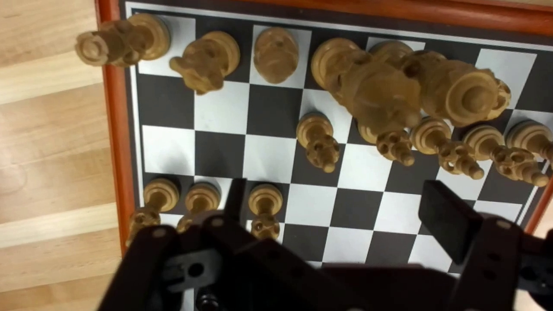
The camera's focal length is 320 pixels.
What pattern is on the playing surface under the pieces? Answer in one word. Checkered
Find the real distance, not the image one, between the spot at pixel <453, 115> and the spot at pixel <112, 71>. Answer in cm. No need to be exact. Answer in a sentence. That's roughly 23 centimeters.
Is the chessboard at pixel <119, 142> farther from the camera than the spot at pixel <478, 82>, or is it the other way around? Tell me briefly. Looks like the chessboard at pixel <119, 142>.
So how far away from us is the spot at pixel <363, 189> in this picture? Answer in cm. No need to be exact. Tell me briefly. Maybe 27 centimeters.
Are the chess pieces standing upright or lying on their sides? Standing upright
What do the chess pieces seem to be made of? Light brown wood
